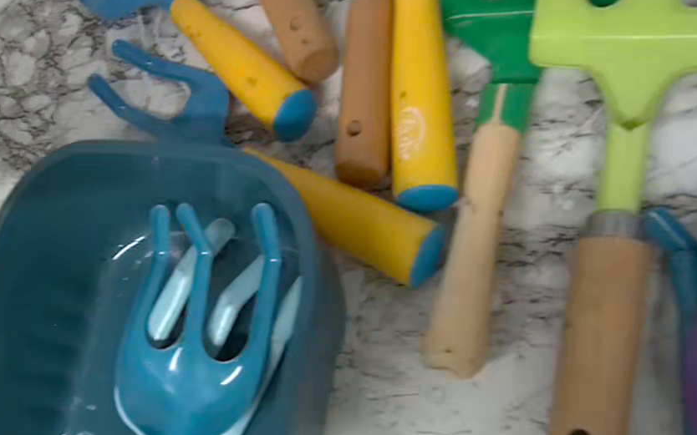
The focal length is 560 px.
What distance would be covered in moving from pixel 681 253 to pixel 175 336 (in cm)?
19.3

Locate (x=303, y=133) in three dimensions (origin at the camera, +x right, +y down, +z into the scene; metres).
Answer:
(-0.024, -0.036, 0.279)

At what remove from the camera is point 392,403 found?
0.227 metres

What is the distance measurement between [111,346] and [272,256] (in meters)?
0.117

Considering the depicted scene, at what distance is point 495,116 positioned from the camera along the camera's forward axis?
0.771 feet

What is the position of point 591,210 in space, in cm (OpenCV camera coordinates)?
(9.2, 0.0, 23.1)

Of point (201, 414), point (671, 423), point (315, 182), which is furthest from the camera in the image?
point (315, 182)

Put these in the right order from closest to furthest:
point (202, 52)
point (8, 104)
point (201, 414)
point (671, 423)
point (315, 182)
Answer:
point (671, 423) < point (201, 414) < point (315, 182) < point (202, 52) < point (8, 104)

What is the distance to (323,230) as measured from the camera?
0.243m

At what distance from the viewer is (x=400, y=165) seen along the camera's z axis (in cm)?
23.6

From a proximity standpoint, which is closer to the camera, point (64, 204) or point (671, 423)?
point (671, 423)

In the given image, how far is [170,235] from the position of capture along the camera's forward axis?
23.9 centimetres

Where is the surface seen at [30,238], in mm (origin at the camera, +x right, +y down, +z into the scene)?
(-150, 9, 250)

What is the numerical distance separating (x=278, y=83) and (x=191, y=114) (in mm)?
61

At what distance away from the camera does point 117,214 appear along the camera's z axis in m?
0.267

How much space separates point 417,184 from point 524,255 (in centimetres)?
5.0

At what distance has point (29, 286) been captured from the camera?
9.83 inches

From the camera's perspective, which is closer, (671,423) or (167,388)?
(671,423)

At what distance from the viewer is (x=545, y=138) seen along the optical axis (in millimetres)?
247

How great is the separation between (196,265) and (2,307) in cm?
9.7

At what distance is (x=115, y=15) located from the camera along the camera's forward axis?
0.356 meters

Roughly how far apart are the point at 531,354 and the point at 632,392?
3.6 centimetres

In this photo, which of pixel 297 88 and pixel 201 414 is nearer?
pixel 201 414
